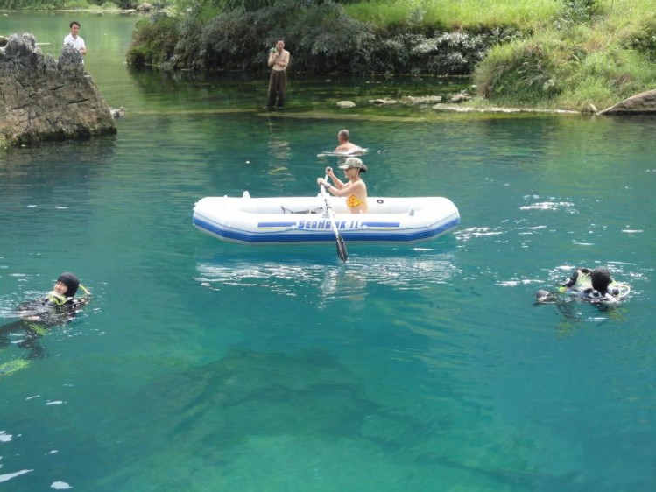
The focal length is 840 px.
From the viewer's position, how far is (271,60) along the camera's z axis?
75.6 feet

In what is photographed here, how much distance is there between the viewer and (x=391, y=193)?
14227 mm

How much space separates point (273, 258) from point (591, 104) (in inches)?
530

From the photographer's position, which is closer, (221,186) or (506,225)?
(506,225)

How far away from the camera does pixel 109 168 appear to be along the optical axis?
16232 mm

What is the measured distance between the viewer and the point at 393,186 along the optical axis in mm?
14641

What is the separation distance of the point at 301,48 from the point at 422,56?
4513 mm

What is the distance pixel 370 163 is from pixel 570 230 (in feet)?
17.7

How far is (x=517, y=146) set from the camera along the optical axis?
703 inches

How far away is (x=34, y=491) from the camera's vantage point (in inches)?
242

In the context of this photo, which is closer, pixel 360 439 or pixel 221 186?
pixel 360 439

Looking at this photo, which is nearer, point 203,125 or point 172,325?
point 172,325

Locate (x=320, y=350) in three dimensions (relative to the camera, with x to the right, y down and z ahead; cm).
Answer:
(-7, 106, 852)

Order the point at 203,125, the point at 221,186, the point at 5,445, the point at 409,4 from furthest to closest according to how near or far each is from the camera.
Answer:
the point at 409,4 → the point at 203,125 → the point at 221,186 → the point at 5,445

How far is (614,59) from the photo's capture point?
74.5 feet

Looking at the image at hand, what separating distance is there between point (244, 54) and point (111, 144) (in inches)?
616

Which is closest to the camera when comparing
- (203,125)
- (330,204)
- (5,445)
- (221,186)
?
(5,445)

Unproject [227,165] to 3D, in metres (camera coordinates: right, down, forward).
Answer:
(-1.99, -1.60, 16.62)

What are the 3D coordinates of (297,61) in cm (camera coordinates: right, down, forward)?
(-115, -694, 3161)

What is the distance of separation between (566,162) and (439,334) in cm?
865

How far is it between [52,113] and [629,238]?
12868 millimetres

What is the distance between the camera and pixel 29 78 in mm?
18090

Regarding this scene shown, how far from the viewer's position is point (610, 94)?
22066 millimetres
